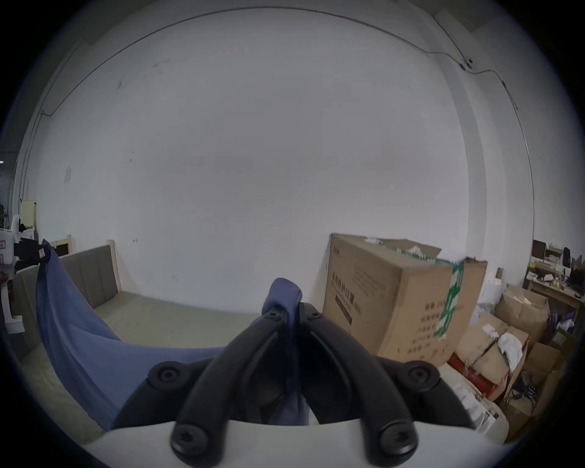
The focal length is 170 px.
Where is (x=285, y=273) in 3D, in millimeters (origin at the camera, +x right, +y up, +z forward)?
(-38, -219, 954)

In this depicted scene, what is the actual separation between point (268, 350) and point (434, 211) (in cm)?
138.0

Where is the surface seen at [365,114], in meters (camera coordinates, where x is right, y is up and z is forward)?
(0.463, 0.760, 0.864)

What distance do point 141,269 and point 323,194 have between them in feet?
4.21

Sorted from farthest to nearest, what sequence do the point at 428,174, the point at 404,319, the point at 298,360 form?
1. the point at 428,174
2. the point at 404,319
3. the point at 298,360

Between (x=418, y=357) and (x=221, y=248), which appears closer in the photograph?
(x=418, y=357)

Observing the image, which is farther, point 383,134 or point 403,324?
point 383,134

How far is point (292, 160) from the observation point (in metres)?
0.88

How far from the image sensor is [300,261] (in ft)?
3.13

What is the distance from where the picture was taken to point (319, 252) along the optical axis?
95.8cm

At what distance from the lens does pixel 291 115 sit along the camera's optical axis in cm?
84.1

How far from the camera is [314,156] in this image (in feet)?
2.90

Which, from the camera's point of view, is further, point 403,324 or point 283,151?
point 283,151

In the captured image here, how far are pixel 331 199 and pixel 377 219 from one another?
1.024 ft

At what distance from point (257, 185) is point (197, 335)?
32.65 inches

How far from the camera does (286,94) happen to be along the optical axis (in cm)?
81.9

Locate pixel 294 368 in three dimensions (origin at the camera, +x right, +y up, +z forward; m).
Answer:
(0.001, -0.081, 0.084)

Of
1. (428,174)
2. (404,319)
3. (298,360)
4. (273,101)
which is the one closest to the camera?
(298,360)

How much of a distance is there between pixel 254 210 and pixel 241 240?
6.90 inches

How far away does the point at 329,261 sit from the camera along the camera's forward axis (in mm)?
963

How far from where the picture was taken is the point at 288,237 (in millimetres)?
931

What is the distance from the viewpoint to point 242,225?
0.90 meters

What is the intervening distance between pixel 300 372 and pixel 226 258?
91.1 centimetres
